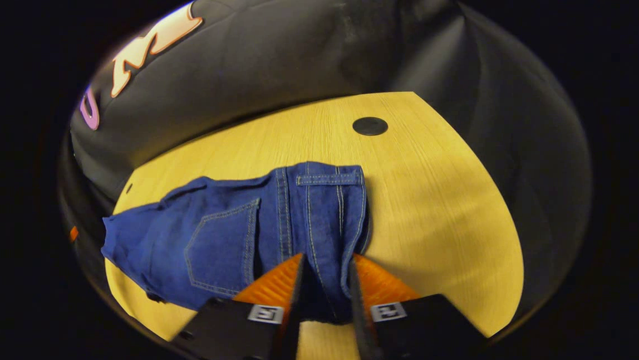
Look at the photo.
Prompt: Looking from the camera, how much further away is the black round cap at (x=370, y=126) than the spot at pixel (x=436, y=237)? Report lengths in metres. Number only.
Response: 0.134

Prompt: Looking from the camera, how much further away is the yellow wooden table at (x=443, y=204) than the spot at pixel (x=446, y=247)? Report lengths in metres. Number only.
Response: 0.032

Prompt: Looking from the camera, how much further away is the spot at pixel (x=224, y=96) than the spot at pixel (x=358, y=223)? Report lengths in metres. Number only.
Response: 0.163

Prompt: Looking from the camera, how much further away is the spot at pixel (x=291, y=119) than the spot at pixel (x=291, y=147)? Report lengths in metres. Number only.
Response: 0.059

